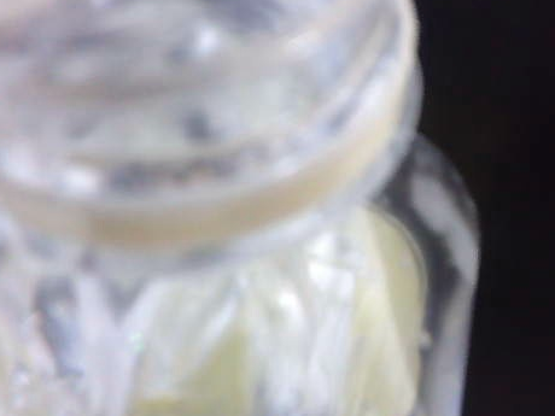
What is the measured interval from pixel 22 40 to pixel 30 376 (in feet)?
0.45

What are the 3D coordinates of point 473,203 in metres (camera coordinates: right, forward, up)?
(0.077, 0.211, 0.002)

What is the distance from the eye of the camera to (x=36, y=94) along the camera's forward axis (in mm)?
226

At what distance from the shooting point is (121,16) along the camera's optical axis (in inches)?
9.57

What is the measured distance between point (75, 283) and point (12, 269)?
0.02m

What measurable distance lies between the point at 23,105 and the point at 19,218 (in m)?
0.05

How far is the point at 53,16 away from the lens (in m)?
0.24

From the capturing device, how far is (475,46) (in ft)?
0.66

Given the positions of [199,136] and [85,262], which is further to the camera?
[199,136]

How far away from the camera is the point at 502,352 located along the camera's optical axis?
22.2 centimetres

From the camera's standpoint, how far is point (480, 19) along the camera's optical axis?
197 millimetres

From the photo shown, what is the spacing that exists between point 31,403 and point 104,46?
142 mm

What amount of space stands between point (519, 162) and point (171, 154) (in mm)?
136

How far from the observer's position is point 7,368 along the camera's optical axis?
7.06 inches

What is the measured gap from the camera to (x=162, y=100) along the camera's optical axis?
0.760 ft

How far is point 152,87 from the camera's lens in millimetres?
232

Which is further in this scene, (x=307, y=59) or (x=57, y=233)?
(x=307, y=59)

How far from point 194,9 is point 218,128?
59 millimetres

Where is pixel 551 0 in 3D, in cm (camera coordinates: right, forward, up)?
(9.6, 18.5, 7.3)

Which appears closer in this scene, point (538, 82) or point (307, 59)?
point (538, 82)

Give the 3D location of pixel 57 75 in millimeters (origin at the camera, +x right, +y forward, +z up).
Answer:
(-91, 229, 55)
